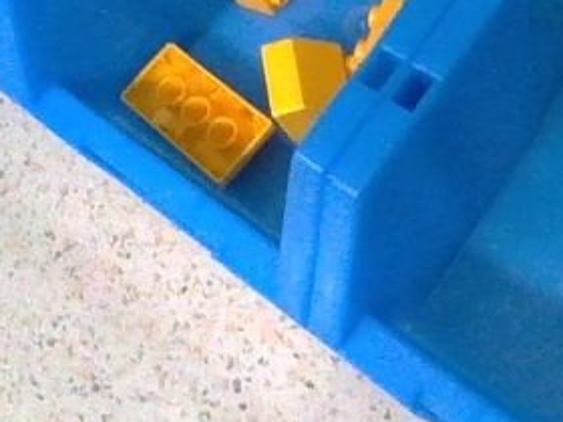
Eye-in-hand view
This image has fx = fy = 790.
If the wrist camera were aimed at the yellow brick at (x=304, y=69), which way should it pan to aim at the yellow lego at (x=183, y=101), right or left? Answer in JSON. -> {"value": "left"}
Tap the yellow lego at (x=183, y=101) on its right side, camera view. Does the yellow lego at (x=183, y=101) end up closer or farther, relative to the yellow brick at (x=304, y=69)? Answer in JSON. -> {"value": "farther"}
